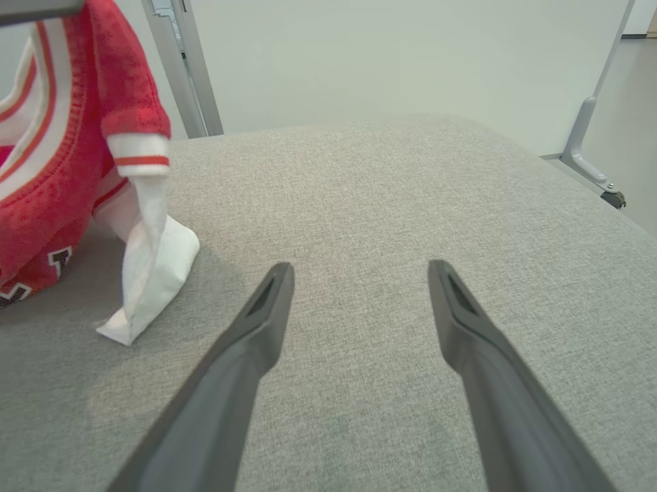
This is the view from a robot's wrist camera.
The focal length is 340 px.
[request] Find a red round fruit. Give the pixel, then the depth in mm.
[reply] I can't answer that: there isn't a red round fruit in the photo.
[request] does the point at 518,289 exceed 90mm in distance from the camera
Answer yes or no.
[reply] Yes
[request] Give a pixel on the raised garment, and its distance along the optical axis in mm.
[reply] 47,158, 158mm
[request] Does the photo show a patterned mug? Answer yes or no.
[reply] No
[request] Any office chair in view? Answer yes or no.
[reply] No
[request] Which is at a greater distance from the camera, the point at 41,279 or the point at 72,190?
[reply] The point at 41,279 is more distant.
